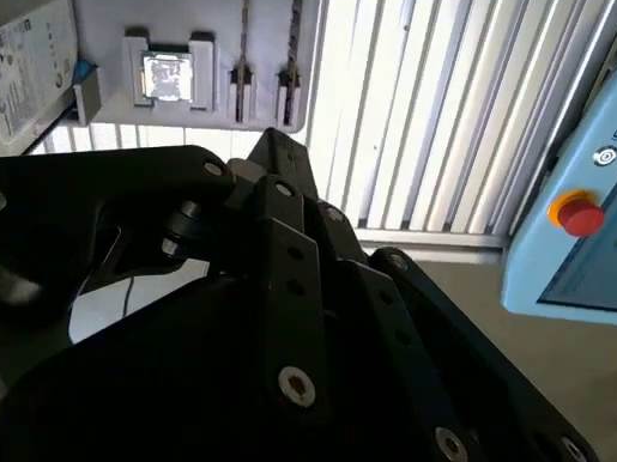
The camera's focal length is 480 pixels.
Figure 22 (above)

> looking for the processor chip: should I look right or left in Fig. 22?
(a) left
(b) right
a
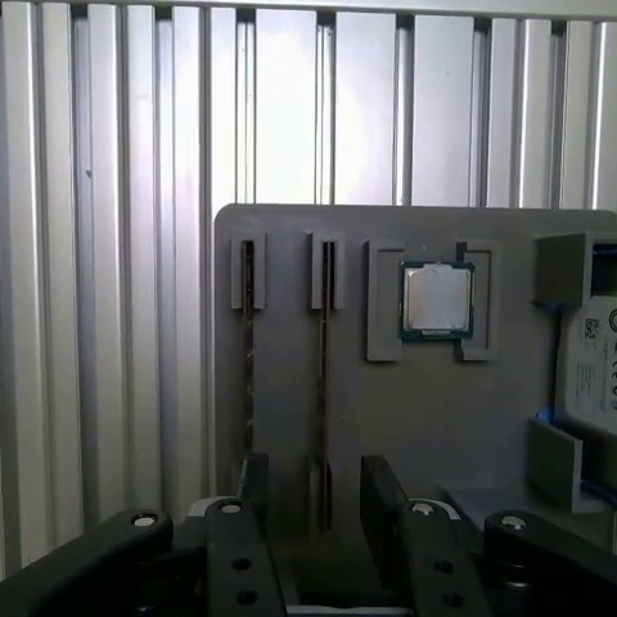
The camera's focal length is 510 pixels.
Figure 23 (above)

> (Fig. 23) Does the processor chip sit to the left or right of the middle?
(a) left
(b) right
b
